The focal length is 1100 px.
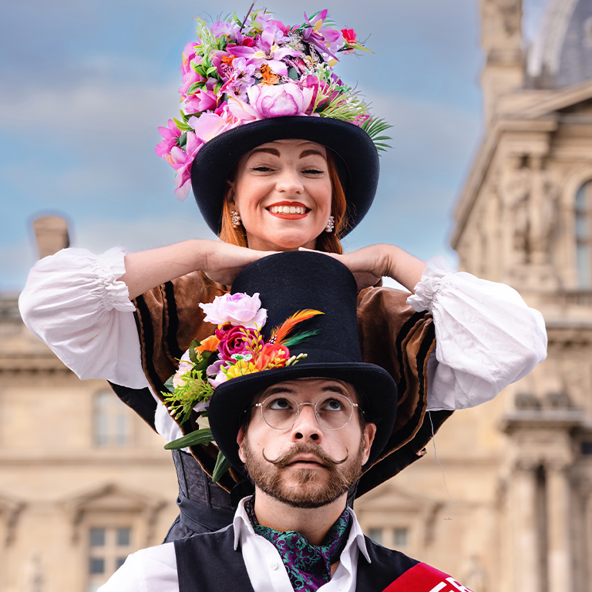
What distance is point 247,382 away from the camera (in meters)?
2.87

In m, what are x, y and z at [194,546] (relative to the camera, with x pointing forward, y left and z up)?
(2.88, 0.27, -0.66)

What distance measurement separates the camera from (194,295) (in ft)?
10.7

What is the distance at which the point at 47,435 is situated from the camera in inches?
950

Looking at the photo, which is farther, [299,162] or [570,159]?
[570,159]

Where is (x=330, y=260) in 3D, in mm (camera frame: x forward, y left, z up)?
(3115, -97, 100)

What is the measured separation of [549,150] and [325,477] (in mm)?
21277

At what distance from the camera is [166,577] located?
2789mm

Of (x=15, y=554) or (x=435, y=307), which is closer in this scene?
(x=435, y=307)

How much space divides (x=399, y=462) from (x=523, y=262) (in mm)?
19706

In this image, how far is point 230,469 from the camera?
10.7 feet

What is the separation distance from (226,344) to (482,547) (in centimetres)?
2124

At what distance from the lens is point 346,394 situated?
296cm

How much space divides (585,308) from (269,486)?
20.4 meters

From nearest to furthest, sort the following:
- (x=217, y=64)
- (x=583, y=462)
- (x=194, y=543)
(x=194, y=543) → (x=217, y=64) → (x=583, y=462)

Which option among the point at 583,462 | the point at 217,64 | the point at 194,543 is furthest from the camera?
the point at 583,462

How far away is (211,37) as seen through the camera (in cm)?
345

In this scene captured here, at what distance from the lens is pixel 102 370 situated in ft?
10.4

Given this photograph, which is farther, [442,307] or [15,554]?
[15,554]

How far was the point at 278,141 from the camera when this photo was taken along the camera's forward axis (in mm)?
3305

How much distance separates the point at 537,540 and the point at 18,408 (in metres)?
11.3

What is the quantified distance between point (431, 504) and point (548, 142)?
26.3 feet

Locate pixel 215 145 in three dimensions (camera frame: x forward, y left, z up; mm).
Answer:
(3301, 242, 453)
